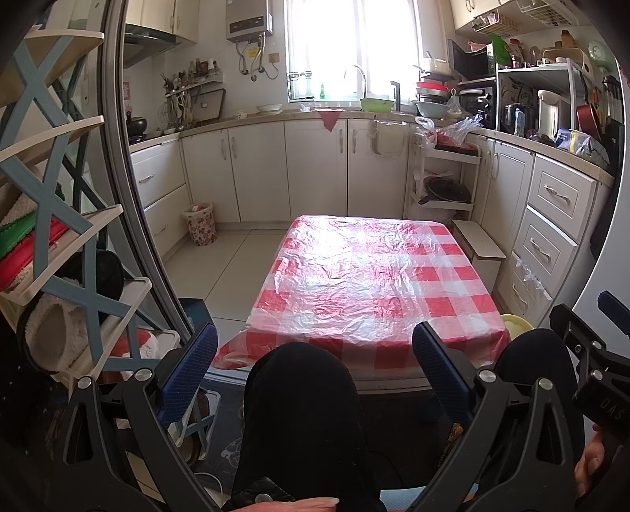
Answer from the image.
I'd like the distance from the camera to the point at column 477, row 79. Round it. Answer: 109 cm.
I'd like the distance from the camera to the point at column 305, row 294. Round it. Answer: 48 cm.
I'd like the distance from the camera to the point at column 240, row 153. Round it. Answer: 140 cm.
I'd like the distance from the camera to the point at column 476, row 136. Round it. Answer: 102 cm.
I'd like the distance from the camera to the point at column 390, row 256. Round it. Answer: 59 cm.
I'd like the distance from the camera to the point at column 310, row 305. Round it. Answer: 45 cm.
